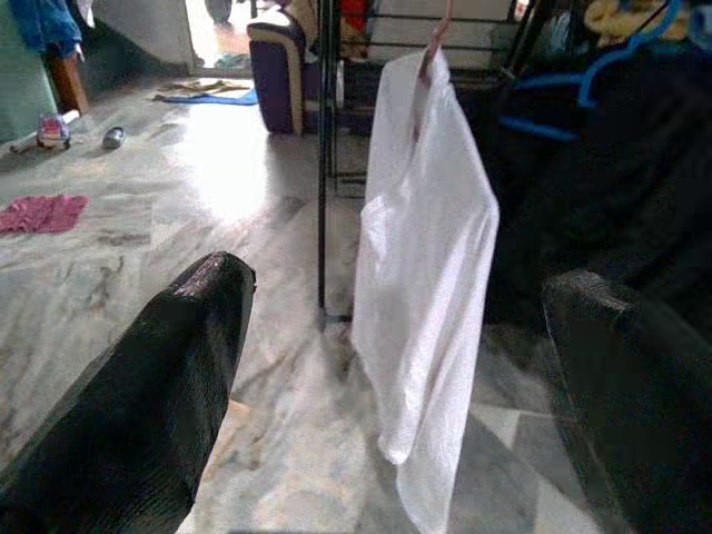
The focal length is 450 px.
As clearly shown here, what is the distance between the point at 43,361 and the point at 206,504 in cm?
57.1

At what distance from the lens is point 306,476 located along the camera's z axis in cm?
88.9

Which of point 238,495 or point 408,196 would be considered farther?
point 238,495

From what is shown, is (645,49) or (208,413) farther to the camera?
(645,49)

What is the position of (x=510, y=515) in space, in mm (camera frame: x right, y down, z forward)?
(290, 477, 851)

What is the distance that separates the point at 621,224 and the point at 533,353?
70.9cm

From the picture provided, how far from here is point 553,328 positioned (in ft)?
0.309

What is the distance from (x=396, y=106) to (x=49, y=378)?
3.337ft

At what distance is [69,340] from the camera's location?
3.721ft

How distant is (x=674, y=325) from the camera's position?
0.070 meters

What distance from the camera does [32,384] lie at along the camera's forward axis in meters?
1.028

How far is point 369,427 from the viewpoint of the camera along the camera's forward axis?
3.208 feet

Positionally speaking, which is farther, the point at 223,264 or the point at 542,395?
the point at 542,395

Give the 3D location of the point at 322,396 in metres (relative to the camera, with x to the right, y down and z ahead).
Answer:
(-0.078, 0.305, 1.033)

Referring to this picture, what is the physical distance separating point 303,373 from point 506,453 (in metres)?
0.481

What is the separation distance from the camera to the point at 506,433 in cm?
98.2

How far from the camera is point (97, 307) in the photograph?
48.44 inches
